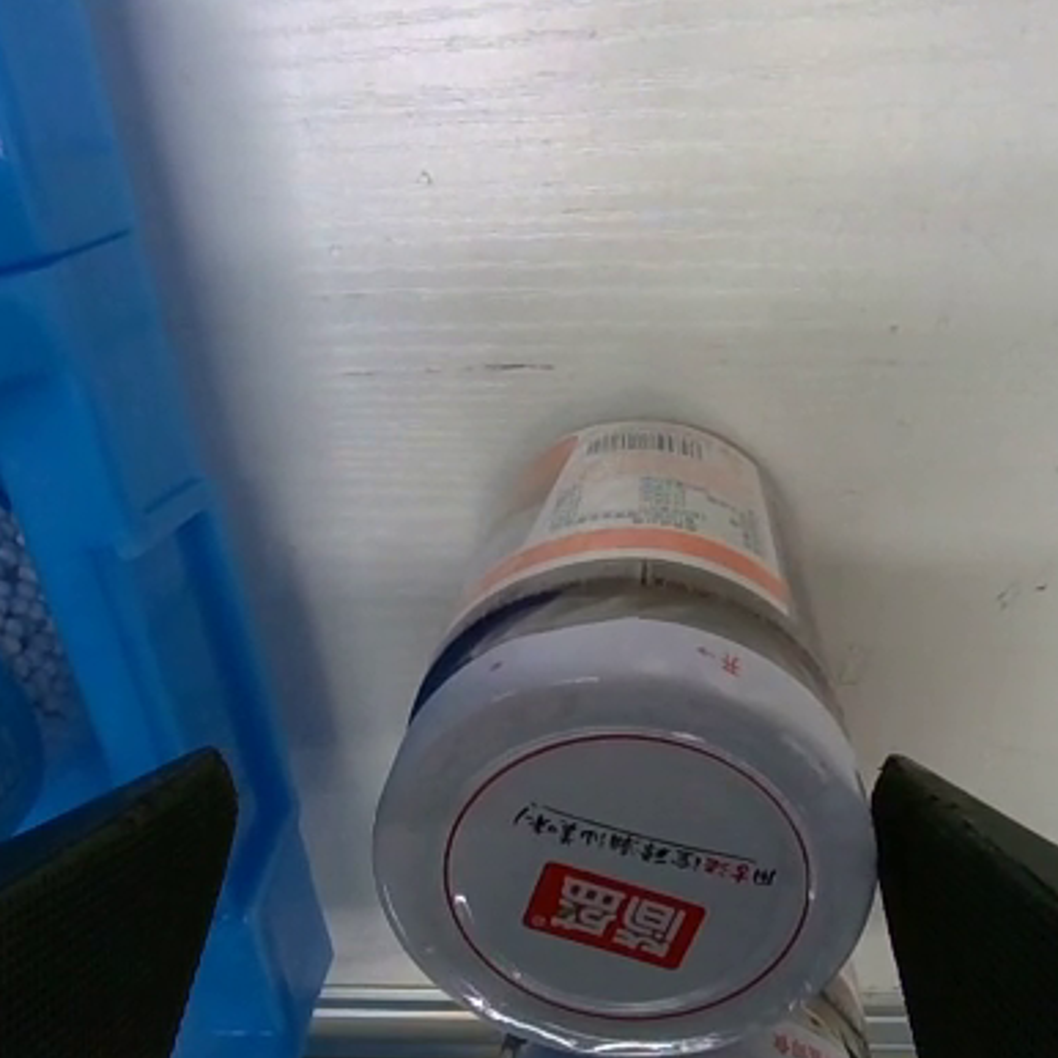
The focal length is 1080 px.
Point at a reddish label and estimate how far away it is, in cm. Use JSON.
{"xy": [598, 911], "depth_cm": 13.1}
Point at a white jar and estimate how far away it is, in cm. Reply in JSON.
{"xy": [629, 837], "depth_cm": 12.5}
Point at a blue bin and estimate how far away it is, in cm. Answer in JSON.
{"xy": [1, 363], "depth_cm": 13.5}
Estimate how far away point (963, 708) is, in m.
0.23
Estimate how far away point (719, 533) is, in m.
0.15
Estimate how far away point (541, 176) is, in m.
0.18
